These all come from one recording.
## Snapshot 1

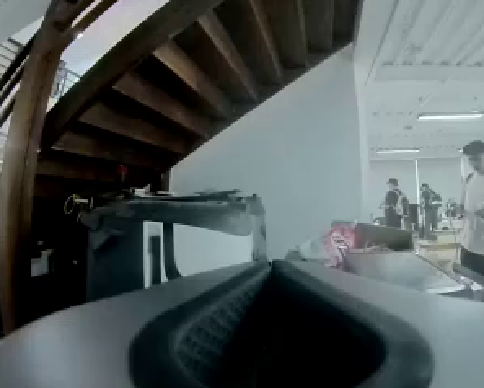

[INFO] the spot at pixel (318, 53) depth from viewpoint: 2.06 metres.
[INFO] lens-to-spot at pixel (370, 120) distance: 4.26 metres.
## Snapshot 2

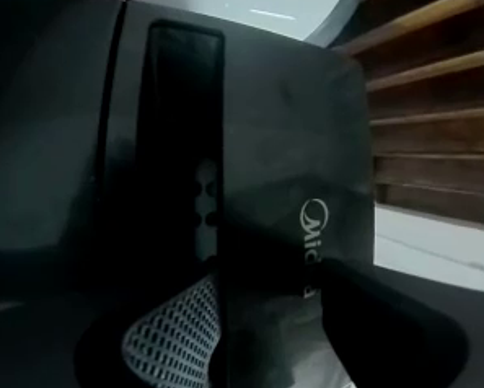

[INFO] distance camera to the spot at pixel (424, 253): 1.63 metres.
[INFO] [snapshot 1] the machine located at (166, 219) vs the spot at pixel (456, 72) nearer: The machine located at (166, 219).
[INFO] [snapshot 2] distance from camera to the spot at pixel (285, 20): 0.34 metres.
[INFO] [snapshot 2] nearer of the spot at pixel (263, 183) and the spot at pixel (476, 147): The spot at pixel (263, 183).
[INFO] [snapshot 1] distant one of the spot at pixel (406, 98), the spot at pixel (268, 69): The spot at pixel (406, 98).
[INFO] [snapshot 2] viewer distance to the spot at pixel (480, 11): 0.63 metres.
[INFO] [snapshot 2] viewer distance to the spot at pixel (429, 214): 1.65 metres.
